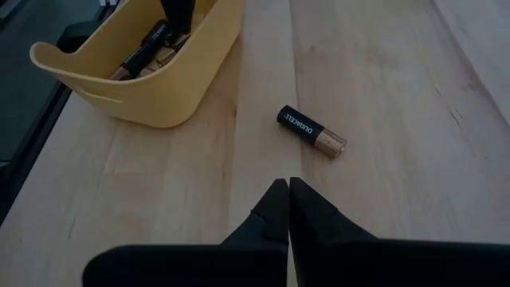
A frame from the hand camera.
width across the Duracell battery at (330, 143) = 1.4 centimeters
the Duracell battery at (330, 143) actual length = 5.0 centimeters
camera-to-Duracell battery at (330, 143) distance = 16.6 centimeters
